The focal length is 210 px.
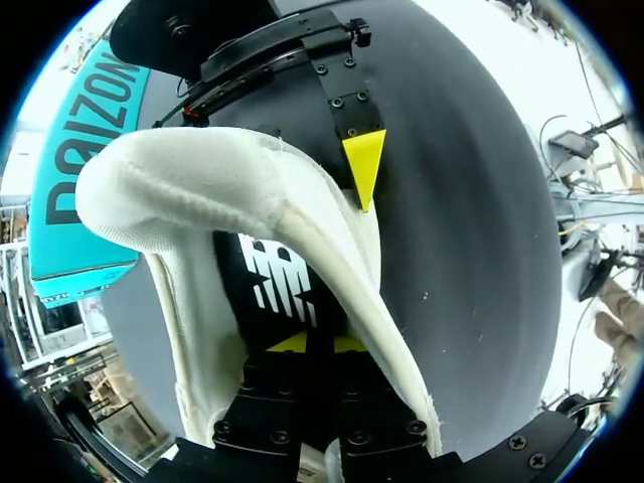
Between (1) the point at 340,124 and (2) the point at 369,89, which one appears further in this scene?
(2) the point at 369,89

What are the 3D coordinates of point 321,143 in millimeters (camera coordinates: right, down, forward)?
(-1, -67, 126)

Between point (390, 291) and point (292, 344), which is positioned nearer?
point (292, 344)

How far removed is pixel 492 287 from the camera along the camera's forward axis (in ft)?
0.348

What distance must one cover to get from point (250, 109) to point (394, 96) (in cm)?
11.0

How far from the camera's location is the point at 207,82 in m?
0.077

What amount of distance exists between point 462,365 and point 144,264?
32.3 centimetres

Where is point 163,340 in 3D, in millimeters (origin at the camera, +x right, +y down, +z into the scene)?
(-192, 113, 185)

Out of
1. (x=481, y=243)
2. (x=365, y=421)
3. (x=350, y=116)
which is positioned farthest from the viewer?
(x=481, y=243)

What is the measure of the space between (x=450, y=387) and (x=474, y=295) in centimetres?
7.8

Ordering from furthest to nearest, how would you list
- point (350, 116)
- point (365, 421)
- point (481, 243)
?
point (481, 243), point (350, 116), point (365, 421)

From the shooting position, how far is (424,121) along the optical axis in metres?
0.110

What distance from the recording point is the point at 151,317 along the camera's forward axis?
0.187m

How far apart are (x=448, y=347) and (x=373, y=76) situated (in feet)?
0.651

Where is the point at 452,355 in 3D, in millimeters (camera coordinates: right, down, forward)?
(91, 76, 115)

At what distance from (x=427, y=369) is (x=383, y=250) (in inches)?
3.67

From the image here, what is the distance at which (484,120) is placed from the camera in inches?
3.87

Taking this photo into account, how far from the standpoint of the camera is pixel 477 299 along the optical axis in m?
0.109

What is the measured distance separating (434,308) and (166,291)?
142 millimetres

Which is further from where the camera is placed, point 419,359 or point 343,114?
point 419,359

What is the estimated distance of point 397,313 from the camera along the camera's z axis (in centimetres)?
12.2

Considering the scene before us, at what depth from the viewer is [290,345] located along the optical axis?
3.71 inches

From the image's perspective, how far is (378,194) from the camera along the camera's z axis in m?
0.120
